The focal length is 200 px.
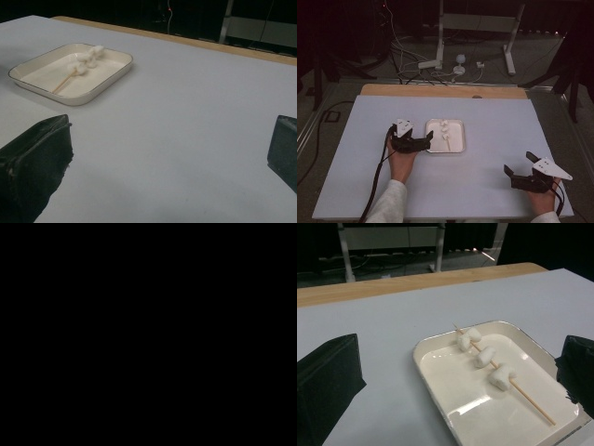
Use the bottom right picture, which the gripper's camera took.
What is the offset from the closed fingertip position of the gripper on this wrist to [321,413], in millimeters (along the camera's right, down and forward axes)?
(-46, 18, -51)

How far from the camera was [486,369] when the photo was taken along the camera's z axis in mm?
232

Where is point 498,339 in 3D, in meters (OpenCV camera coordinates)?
(0.072, 0.007, 0.274)

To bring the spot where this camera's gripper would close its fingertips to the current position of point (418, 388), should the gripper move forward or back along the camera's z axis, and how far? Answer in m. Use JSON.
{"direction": "forward", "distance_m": 0.089}

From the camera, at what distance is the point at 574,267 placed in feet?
2.934

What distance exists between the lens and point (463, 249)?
7.525ft

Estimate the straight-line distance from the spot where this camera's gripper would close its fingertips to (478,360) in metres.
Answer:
0.115

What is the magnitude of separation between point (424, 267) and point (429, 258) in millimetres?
239

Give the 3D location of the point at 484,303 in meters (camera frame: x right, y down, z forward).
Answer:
(0.065, -0.053, 0.346)

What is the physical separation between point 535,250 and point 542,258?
0.244ft

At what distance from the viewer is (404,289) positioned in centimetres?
38.8

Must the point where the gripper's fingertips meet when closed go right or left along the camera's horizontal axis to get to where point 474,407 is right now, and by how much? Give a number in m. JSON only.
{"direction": "right", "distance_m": 0.021}

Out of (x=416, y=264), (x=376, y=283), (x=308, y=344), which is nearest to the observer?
(x=308, y=344)

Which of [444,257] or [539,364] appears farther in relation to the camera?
[444,257]

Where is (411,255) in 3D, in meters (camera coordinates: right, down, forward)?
(-0.357, -0.834, 2.106)

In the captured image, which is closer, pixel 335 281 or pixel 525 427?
pixel 525 427

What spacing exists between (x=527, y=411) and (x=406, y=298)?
236 millimetres

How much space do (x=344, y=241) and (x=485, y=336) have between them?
4.860ft

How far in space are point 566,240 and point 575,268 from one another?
0.141m

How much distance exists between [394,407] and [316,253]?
1.552 metres

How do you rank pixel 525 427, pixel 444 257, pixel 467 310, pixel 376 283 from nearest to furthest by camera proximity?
pixel 525 427, pixel 467 310, pixel 376 283, pixel 444 257

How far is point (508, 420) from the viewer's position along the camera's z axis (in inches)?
7.37

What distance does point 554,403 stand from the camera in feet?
0.679

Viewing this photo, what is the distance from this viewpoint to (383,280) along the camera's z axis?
408mm

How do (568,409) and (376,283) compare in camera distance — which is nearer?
(568,409)

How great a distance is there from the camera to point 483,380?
0.718 ft

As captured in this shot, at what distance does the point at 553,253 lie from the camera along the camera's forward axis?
0.980 m
